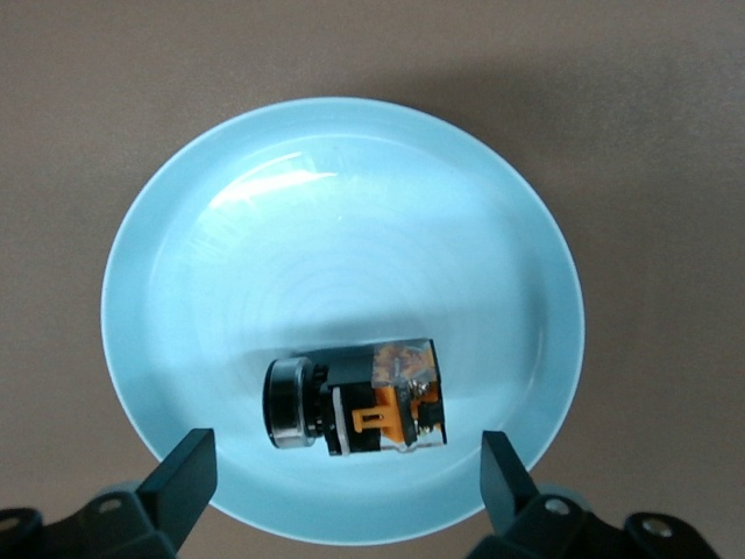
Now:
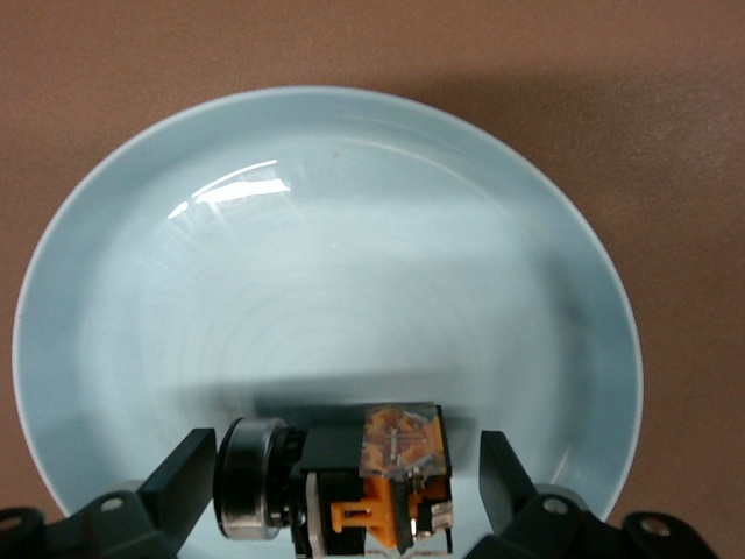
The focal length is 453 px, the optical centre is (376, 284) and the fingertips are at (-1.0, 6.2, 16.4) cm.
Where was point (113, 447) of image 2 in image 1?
[176, 392]
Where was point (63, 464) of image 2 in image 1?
[141, 407]
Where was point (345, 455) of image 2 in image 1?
[360, 374]
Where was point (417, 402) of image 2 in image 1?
[414, 339]
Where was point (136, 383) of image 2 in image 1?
[191, 340]
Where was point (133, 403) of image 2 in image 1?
[189, 356]
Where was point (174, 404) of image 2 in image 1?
[221, 354]
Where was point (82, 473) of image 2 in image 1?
[155, 414]
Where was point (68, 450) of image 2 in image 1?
[143, 395]
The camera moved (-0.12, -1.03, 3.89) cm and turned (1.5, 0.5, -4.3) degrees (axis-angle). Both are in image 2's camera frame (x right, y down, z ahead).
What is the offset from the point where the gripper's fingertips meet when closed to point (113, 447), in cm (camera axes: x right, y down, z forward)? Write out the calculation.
Same point in image 1: (176, 392)
Lens distortion: small
With the camera's turn undone = (176, 392) rotated by (-1.5, -0.5, 4.3) degrees = (162, 389)
Parallax in y = 389 - 447 = -58 px
Pixels from centre = 389 - 284 = 105 px
Depth = (focal length * move down - pixels from centre * move ahead) / parallax = (453 * (-1.03) - 105 * 3.89) / (-58) = (-466.59 - 408.45) / (-58) = -875.04 / (-58) = 15.1 cm
Right of the camera = (x - centre x) * depth / focal length = (113 - 376) * 15.1 / 453 = -8.8 cm
Down from the camera = (y - centre y) * depth / focal length = (447 - 284) * 15.1 / 453 = 5.4 cm
From the fingertips = (right, down, depth) - fingertips = (-8.8, 5.4, 15.1) - (-1.0, 6.2, 16.4) = (-7.8, -0.8, -1.3) cm
Is that point where the fingertips would close? no
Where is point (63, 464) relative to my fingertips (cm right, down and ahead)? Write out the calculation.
Same point in image 1: (141, 407)
Lens distortion: small
With the camera's turn undone = (141, 407) rotated by (-1.5, -0.5, 4.3) degrees = (125, 402)
Parallax in x = 125 - 63 = 62 px
Pixels from centre = 125 - 376 = -251 px
Depth = (focal length * move right - pixels from centre * move ahead) / parallax = (453 * (-0.12) - (-251) * 3.89) / 62 = (-54.36 - (-976.39)) / 62 = 922.03 / 62 = 14.9 cm
Right of the camera = (x - centre x) * depth / focal length = (63 - 376) * 14.9 / 453 = -10.3 cm
Down from the camera = (y - centre y) * depth / focal length = (464 - 284) * 14.9 / 453 = 5.9 cm
From the fingertips = (right, down, depth) - fingertips = (-10.3, 5.9, 14.9) - (-1.0, 6.2, 16.4) = (-9.3, -0.3, -1.5) cm
Is that point where the fingertips would close? no
